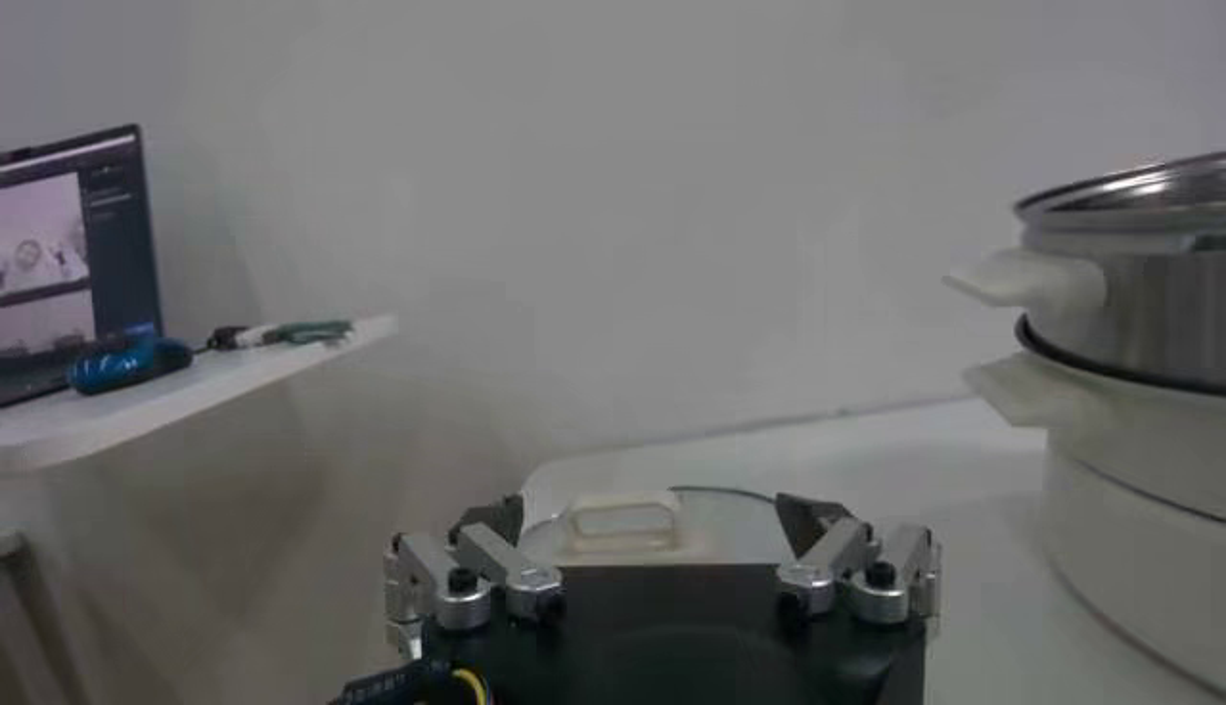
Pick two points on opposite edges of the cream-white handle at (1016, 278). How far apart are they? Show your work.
True size ≈ 6.9 cm
Opposite edges: (964, 270), (1105, 294)
Size in the image = sqrt((1105 - 964)^2 + (294 - 270)^2) = 143 px
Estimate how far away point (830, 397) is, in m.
0.685
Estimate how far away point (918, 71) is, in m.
0.596
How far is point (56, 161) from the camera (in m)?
0.657
